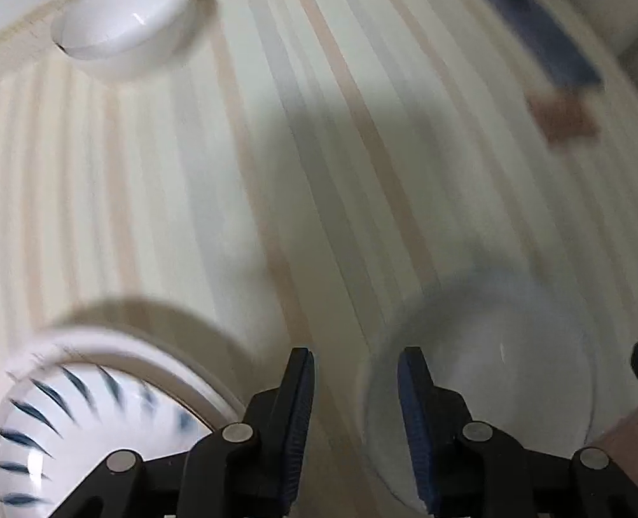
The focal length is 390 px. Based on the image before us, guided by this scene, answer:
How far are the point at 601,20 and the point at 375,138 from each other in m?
0.380

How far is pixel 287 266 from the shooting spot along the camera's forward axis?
0.774 ft

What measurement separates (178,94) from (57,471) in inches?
11.15

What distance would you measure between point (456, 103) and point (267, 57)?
5.99 inches

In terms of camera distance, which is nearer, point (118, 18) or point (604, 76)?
point (118, 18)

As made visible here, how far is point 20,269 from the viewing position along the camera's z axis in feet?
0.742

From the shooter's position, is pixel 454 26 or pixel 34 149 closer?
pixel 34 149

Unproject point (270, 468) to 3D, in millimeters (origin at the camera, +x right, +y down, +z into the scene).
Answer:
(-11, 45, 75)

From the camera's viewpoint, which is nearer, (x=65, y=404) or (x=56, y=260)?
(x=65, y=404)

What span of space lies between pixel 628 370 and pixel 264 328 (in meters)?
0.277

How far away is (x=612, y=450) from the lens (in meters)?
0.211

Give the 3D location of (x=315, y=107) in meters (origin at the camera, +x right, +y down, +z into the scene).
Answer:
(-0.004, -0.108, 0.265)

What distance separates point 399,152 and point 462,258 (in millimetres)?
84

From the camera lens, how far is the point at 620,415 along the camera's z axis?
0.218m

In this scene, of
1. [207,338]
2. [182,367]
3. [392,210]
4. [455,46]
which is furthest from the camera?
[455,46]

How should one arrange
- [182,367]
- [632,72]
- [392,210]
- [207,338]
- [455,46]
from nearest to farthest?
[182,367] → [207,338] → [392,210] → [455,46] → [632,72]

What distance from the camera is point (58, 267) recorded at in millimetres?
228

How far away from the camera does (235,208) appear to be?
243 mm

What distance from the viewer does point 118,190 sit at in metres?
0.243

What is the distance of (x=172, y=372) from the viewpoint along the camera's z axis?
7.21 inches

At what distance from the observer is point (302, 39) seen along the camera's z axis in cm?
28.2

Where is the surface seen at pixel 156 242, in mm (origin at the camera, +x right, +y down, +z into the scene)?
(-105, -10, 236)

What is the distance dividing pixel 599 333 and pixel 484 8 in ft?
1.066
